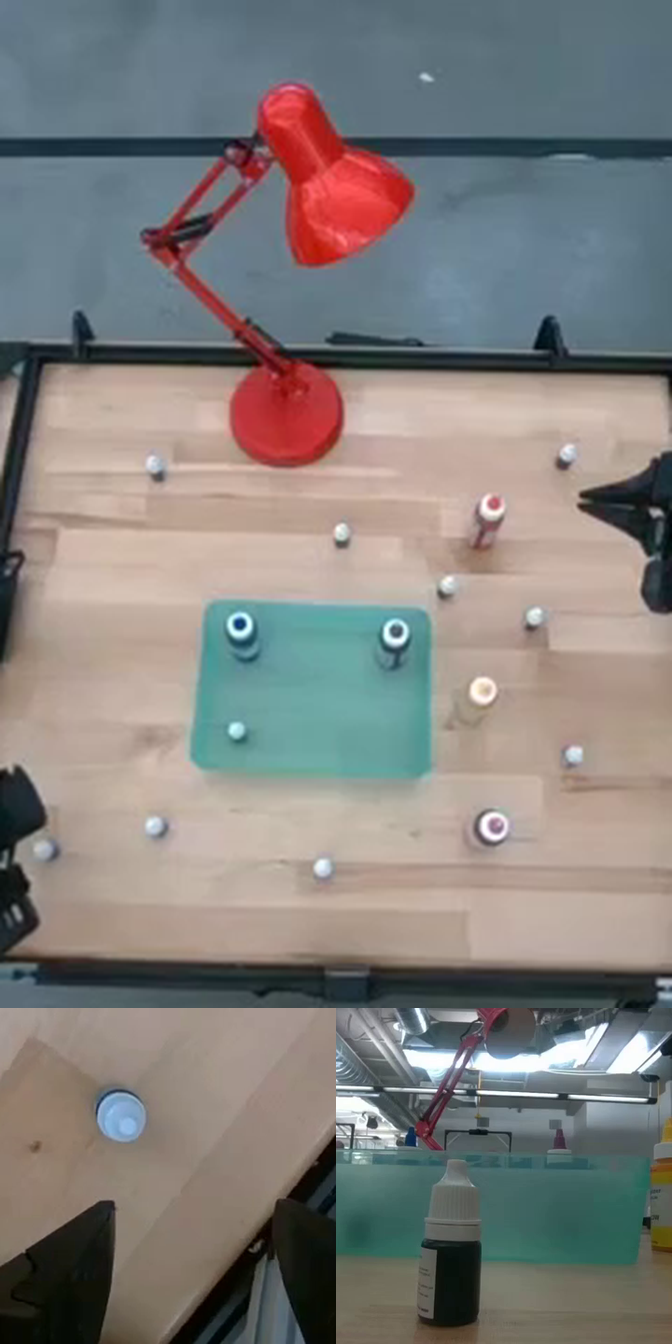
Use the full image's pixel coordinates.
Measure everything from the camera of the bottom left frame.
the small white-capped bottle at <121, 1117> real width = 1.9 centimeters
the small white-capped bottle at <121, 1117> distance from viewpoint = 15.5 centimeters
